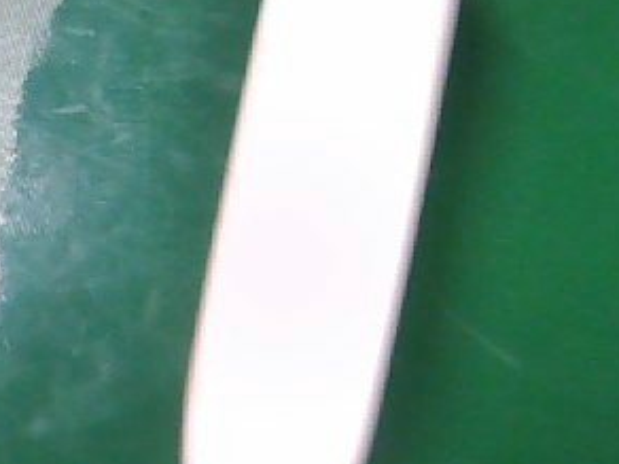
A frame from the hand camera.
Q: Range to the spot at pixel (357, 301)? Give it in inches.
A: 8.2
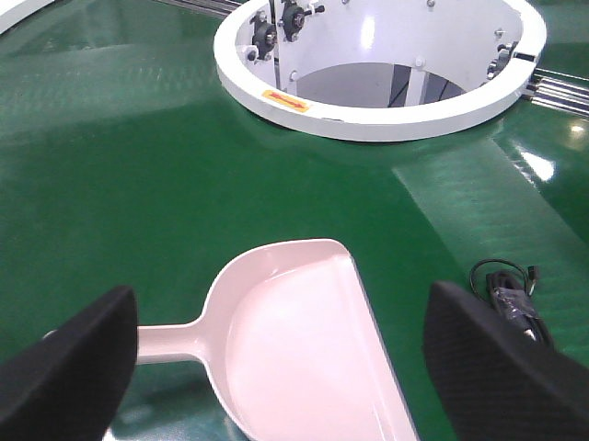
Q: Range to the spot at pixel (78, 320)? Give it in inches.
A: 3.6
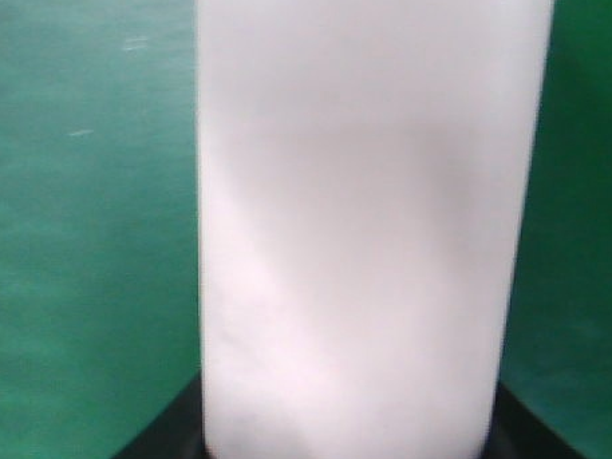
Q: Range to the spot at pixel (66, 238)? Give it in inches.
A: 7.9
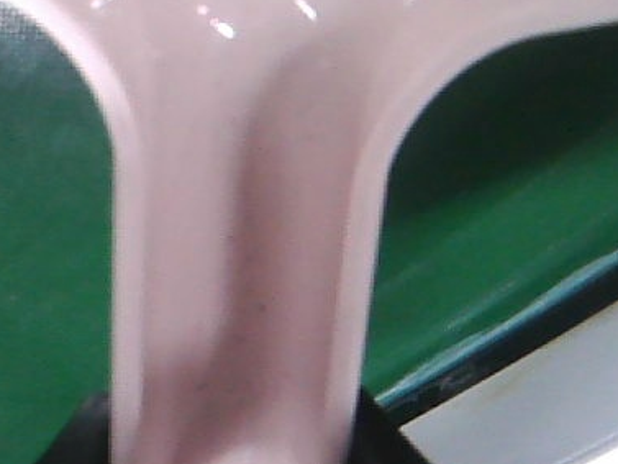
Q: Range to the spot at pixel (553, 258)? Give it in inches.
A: 7.1
